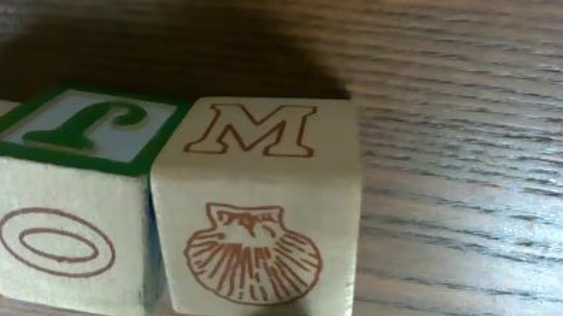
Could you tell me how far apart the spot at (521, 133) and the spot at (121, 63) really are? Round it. around 8 centimetres
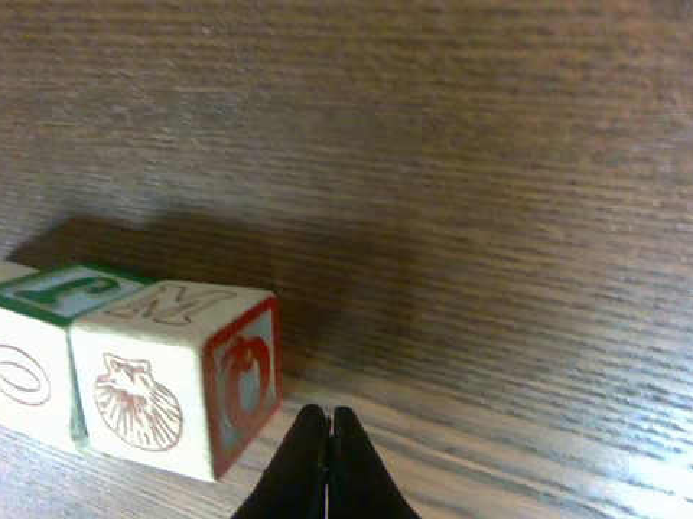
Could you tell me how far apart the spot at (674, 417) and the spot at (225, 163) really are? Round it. around 10 centimetres
